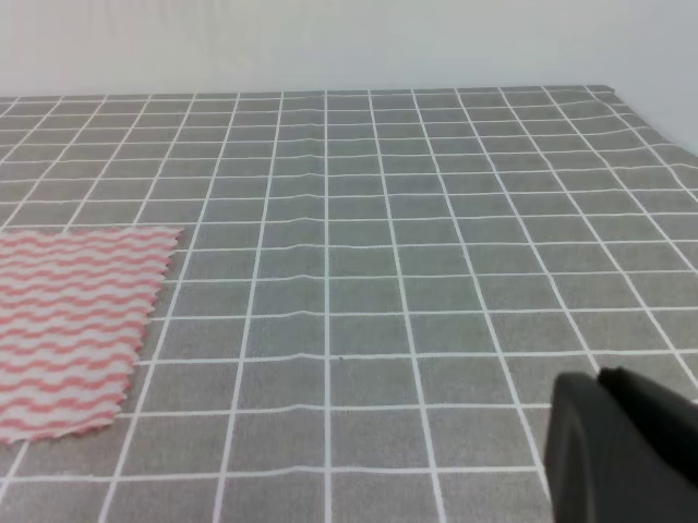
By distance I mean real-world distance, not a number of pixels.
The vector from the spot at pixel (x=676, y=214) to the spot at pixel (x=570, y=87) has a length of 29.7 centimeters.
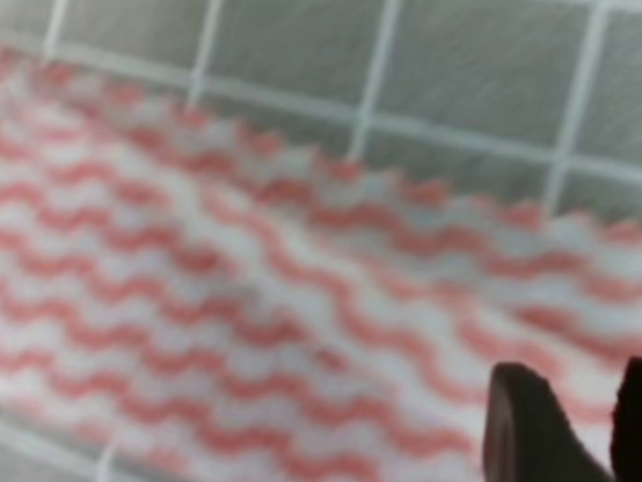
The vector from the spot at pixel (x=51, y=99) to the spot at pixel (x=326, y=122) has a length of 8.2 centimeters.
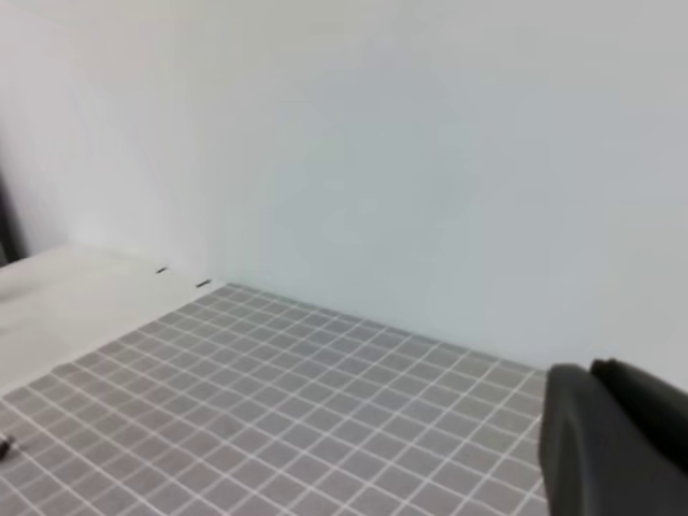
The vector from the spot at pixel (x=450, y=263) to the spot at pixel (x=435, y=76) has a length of 20.1 centimeters.
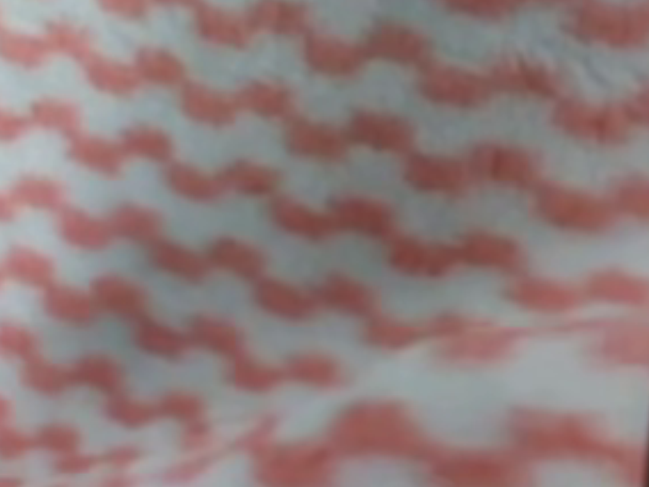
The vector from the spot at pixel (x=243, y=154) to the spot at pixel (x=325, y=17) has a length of 2.8 centimeters.
